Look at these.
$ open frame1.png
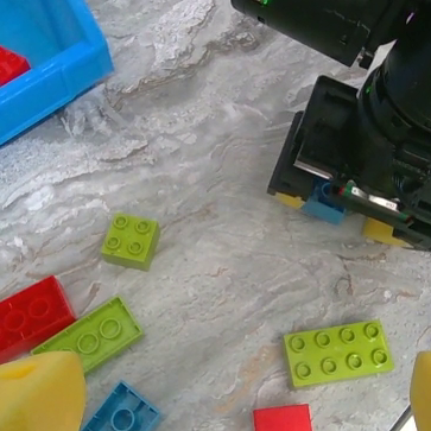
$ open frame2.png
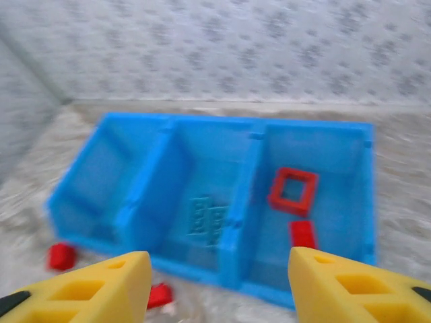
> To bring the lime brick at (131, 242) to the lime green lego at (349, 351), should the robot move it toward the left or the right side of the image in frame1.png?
Right.
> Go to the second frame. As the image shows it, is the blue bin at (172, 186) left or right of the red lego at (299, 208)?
Left.
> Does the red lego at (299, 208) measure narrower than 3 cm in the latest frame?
No.
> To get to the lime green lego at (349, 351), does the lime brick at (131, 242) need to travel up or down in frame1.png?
Down.
